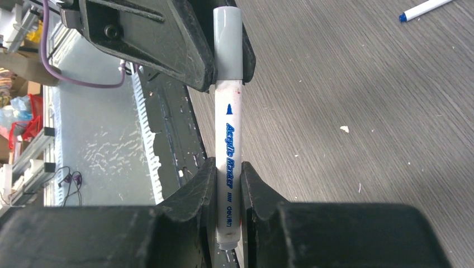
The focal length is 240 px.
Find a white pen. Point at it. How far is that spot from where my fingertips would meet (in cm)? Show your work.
Where the fingertips would meet: at (229, 166), depth ~ 14.9 cm
White pen: at (227, 14), depth ~ 10.2 cm
Forward = object depth - fingertip depth = 10.2 - 14.9 = -4.7 cm
Right of the fingertips ~ 0.0 cm
Down from the fingertips ~ -7.0 cm
Distance = sqrt(forward**2 + right**2 + down**2) = sqrt((-4.7)**2 + 0.0**2 + (-7.0)**2) = 8.4 cm
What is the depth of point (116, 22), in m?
0.130
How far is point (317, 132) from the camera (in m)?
0.284
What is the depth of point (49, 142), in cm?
71.3
